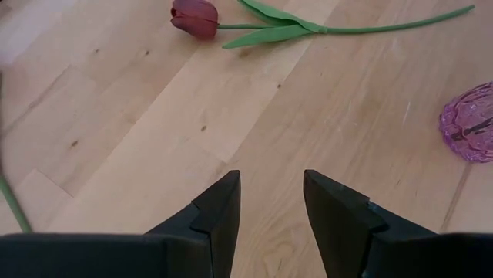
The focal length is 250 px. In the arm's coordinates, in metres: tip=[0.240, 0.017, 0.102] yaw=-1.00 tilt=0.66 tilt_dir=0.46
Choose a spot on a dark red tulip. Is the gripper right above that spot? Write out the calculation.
Dark red tulip: at (194, 12)
Going straight down, the gripper lands at: (250, 203)
Offset right in the image ≈ -0.056 m
Offset up in the image ≈ 0.182 m
Image right, in the arm's axes = (cos(yaw), sin(yaw)) = (cos(-1.00), sin(-1.00)) = (0.540, -0.841)
Image up, in the arm's axes = (-sin(yaw), cos(yaw)) = (0.841, 0.540)
Move = offset right × image right + offset up × image up = -0.056 × (0.540, -0.841) + 0.182 × (0.841, 0.540) = (0.123, 0.145) m
Goal = tip + move = (0.240, 0.017) + (0.123, 0.145) = (0.363, 0.162) m
Distance to move = √(0.123² + 0.145²) = 0.190 m
Lined up (within 0.02 m)? 0.190 ≥ 0.02, so no
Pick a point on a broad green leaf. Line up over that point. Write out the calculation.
Broad green leaf: at (278, 34)
Going straight down, the gripper lands at: (250, 203)
Offset right in the image ≈ 0.029 m
Offset up in the image ≈ 0.171 m
Image right, in the arm's axes = (cos(yaw), sin(yaw)) = (cos(-1.00), sin(-1.00)) = (0.540, -0.841)
Image up, in the arm's axes = (-sin(yaw), cos(yaw)) = (0.841, 0.540)
Move = offset right × image right + offset up × image up = 0.029 × (0.540, -0.841) + 0.171 × (0.841, 0.540) = (0.159, 0.068) m
Goal = tip + move = (0.240, 0.017) + (0.159, 0.068) = (0.399, 0.085) m
Distance to move = √(0.159² + 0.068²) = 0.173 m
Lined up before moving (within 0.02 m)? 0.173 ≥ 0.02, so no
